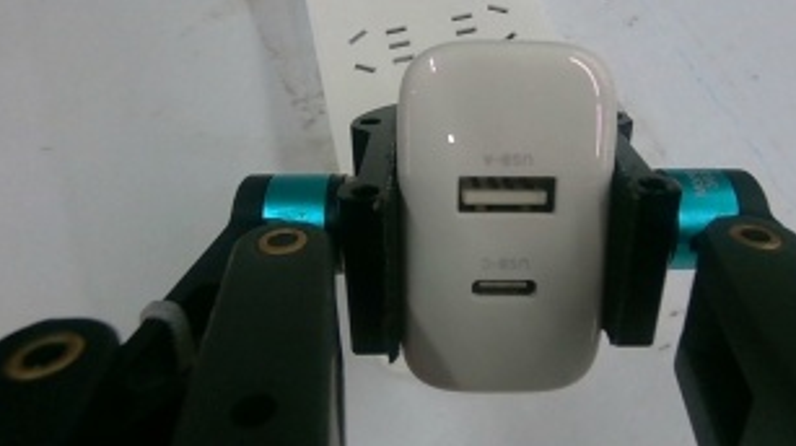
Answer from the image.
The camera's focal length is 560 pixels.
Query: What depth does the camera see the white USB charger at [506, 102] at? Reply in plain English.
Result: It's about 0.090 m away.
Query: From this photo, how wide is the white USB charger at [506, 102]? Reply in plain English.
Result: 0.033 m wide.
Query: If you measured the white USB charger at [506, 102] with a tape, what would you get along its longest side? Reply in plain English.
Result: About 0.060 m.
